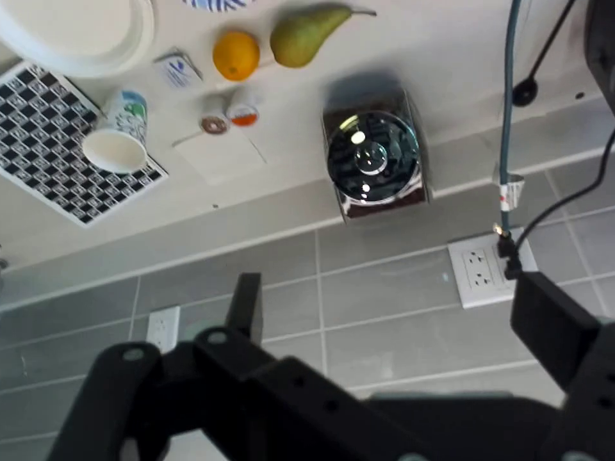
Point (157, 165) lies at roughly 88.2 cm from the camera.
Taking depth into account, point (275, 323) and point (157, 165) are 37.0 cm apart.
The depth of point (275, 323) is 82.7 cm.
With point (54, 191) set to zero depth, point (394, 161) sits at -18.8 cm.
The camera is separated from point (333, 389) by 8.9 cm.
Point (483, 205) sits 78.3 cm from the camera.
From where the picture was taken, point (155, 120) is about 79.2 cm away.
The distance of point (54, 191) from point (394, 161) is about 60.7 cm.
